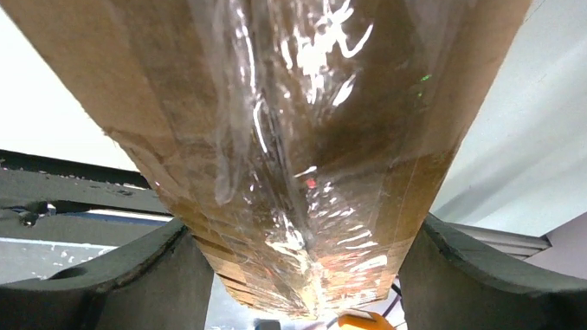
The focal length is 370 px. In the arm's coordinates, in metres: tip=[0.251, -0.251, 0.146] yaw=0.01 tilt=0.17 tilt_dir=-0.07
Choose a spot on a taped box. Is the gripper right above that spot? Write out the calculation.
Taped box: pixel (281, 72)
Going straight down, the gripper lands at: (307, 202)
Gap right in the image ≈ -0.008 m
Gap up in the image ≈ 0.094 m
Image right, in the arm's axes = (cos(yaw), sin(yaw)) = (cos(0.01), sin(0.01)) = (1.000, 0.010)
Image up, in the arm's axes = (-sin(yaw), cos(yaw)) = (-0.010, 1.000)
Move = gap right · image right + gap up · image up = -0.008 · (1.000, 0.010) + 0.094 · (-0.010, 1.000) = (-0.009, 0.094) m
New position = tip + move = (0.251, -0.251) + (-0.009, 0.094) = (0.242, -0.157) m
Length of the move = √((-0.009)² + 0.094²) = 0.094 m
Lined up (within 0.02 m)? 0.094 ≥ 0.02, so no
